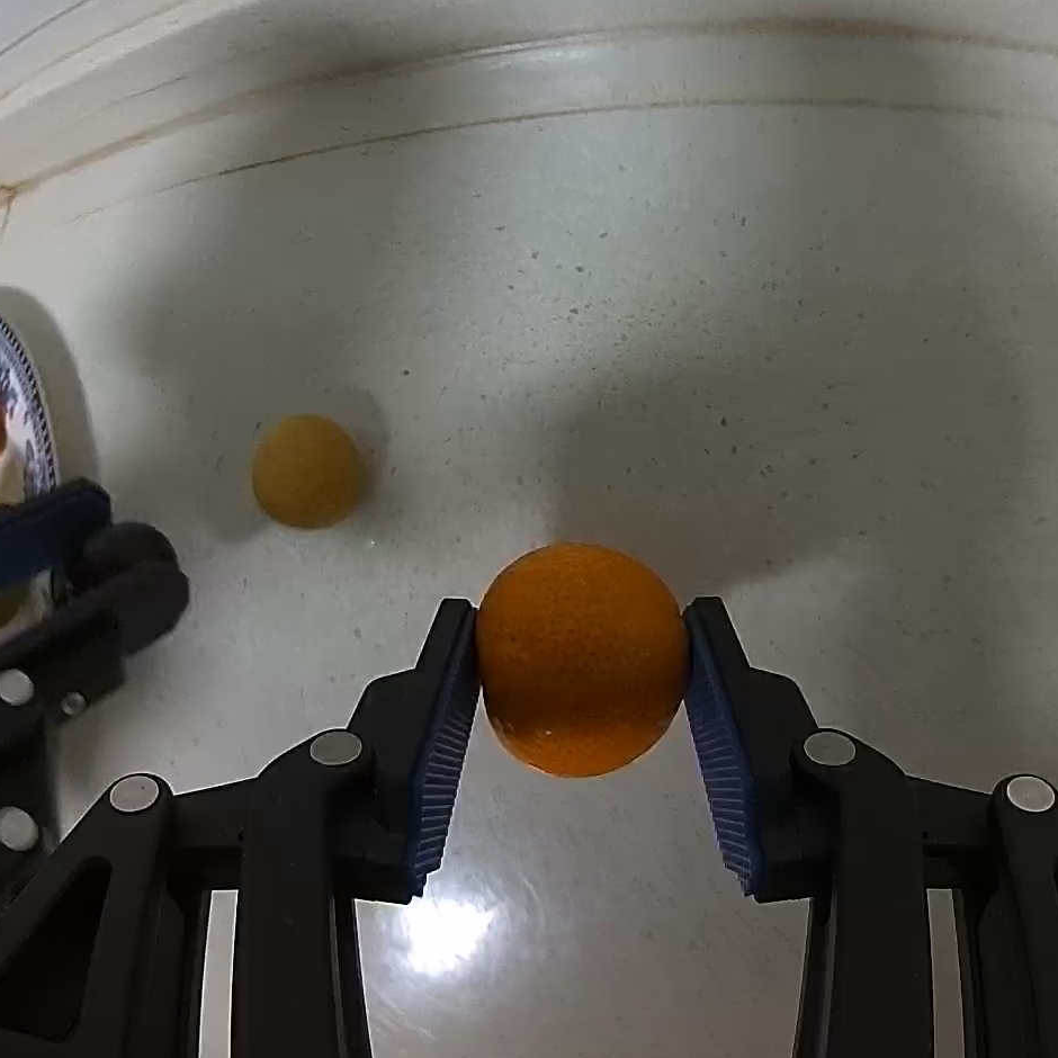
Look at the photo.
Of the small mandarin seen at [579, 629] and the small yellow fruit seen at [303, 466], the shallower in depth is the small mandarin.
The breadth of the small mandarin seen at [579, 629] is about 34 mm.
